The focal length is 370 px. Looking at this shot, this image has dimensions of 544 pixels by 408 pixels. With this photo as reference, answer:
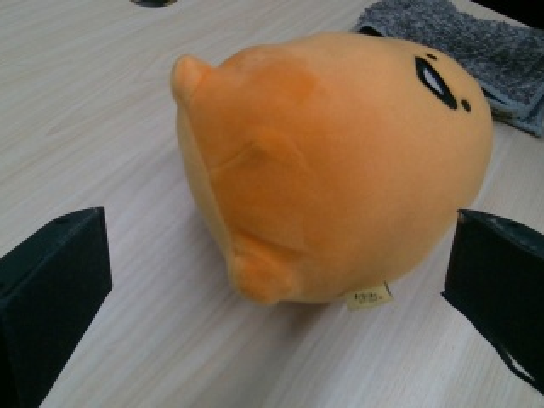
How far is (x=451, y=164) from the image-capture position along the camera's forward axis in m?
0.152

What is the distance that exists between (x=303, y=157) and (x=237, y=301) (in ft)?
0.312

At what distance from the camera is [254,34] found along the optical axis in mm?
321

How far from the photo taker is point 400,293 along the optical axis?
0.207 metres

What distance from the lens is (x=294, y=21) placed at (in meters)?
0.343

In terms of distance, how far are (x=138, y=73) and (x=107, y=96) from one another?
0.032 m

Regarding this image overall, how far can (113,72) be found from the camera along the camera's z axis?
0.881 ft

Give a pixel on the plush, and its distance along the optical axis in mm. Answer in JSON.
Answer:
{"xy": [327, 160], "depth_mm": 127}

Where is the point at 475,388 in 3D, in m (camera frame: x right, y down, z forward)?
(0.098, 0.090, 0.186)

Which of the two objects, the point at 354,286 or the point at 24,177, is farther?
the point at 24,177

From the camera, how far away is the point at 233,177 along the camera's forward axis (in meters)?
0.131

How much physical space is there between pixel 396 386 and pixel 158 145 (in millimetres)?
192

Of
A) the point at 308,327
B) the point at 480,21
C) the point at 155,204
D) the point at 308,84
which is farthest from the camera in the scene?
the point at 480,21

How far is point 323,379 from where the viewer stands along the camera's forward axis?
0.576ft

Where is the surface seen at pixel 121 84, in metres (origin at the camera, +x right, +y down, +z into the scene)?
(-0.111, -0.088, 0.263)

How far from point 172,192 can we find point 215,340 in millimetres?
90

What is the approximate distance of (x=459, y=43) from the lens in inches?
12.23

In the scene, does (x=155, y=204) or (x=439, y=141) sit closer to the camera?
(x=439, y=141)
